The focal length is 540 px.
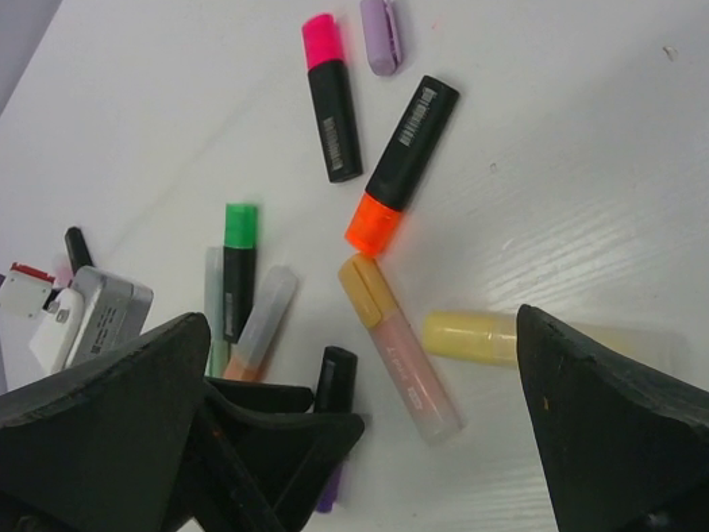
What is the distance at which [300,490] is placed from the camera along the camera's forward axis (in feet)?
0.938

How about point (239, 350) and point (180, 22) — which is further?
point (180, 22)

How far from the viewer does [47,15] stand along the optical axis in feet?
2.171

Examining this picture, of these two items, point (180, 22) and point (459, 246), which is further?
point (180, 22)

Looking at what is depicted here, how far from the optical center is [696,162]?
210 mm

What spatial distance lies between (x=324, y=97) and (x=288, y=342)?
0.549 feet

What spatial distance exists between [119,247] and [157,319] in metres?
0.099

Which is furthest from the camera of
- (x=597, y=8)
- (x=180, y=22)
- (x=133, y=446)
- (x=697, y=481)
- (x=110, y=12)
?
(x=110, y=12)

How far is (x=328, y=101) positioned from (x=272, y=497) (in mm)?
227

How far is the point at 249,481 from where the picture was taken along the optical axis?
0.825 ft

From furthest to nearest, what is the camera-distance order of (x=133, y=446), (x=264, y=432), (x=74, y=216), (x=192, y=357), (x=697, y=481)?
(x=74, y=216)
(x=264, y=432)
(x=192, y=357)
(x=133, y=446)
(x=697, y=481)

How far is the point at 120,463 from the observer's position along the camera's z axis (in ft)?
0.334

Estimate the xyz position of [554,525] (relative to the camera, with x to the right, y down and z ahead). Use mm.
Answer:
(96, 125, 254)

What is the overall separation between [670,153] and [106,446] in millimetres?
227

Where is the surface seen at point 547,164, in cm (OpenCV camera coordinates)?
(9.3, -4.9, 25.1)

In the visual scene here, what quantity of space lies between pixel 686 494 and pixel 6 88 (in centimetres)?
91.6

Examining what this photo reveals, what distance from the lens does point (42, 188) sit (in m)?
0.684

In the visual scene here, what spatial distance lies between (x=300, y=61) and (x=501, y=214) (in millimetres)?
187

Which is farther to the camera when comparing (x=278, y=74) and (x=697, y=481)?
(x=278, y=74)

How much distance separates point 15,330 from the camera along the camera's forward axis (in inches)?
30.18

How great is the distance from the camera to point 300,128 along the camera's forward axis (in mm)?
366

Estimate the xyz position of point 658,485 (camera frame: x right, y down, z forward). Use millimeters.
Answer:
(42, 30, 72)

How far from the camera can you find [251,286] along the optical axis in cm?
40.2
